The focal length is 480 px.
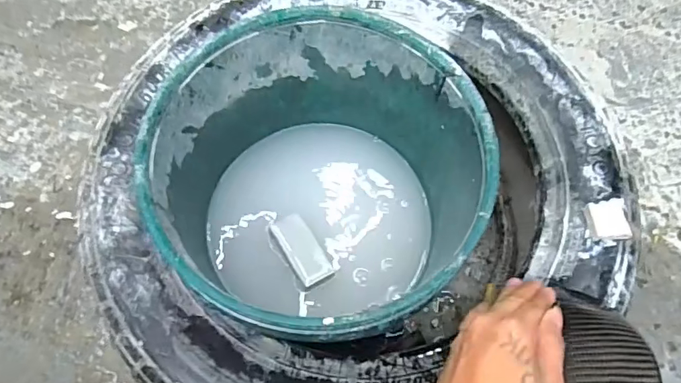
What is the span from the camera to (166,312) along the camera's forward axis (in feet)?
1.437

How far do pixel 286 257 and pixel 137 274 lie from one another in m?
0.160

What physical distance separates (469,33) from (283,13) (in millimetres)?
266

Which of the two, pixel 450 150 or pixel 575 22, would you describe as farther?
pixel 575 22

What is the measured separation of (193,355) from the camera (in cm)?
42.1

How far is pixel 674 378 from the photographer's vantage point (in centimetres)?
64.8

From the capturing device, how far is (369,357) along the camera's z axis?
452mm

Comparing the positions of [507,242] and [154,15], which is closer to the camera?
[507,242]

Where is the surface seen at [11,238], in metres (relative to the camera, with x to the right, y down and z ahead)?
(-0.493, 0.070, 0.718)

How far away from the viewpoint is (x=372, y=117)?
60.5 centimetres

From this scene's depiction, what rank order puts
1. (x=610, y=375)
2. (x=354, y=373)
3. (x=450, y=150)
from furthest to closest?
(x=450, y=150), (x=354, y=373), (x=610, y=375)

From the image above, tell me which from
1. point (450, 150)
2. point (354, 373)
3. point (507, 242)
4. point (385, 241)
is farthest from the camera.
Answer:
point (507, 242)

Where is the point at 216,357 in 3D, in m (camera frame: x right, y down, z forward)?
(-0.110, 0.147, 0.425)

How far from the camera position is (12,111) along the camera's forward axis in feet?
2.659

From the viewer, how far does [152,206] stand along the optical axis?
1.260 feet

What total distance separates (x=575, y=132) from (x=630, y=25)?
0.583 metres

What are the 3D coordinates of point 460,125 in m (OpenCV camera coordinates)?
(0.119, -0.065, 0.468)

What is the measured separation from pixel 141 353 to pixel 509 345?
12.17 inches

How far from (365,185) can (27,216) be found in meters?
0.527

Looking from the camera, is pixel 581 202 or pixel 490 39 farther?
pixel 490 39

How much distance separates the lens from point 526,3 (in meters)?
0.965

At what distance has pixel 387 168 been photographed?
0.615 metres
